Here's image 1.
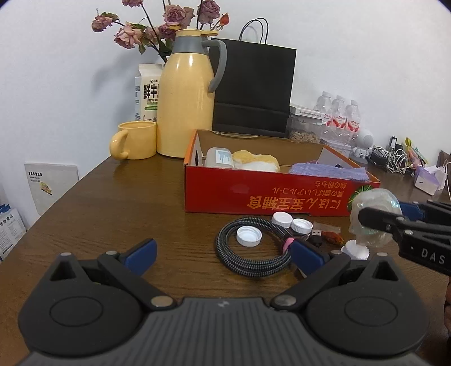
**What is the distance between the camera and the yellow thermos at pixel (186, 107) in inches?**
17.1

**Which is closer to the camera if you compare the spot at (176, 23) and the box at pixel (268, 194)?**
box at pixel (268, 194)

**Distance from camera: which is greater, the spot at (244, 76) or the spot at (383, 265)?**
spot at (244, 76)

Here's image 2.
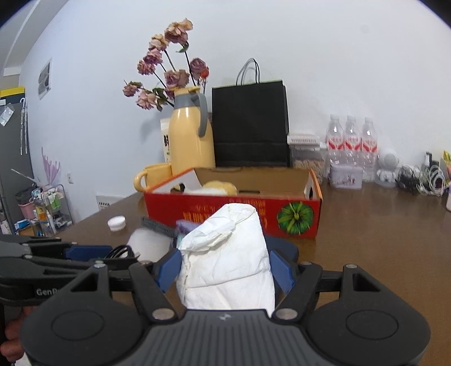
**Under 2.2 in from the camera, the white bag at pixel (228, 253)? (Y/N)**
N

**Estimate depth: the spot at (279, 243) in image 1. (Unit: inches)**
9.8

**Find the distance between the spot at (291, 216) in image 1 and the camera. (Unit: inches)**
11.9

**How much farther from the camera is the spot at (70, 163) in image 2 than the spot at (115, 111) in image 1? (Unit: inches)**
24.4

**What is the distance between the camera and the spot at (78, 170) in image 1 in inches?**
30.3

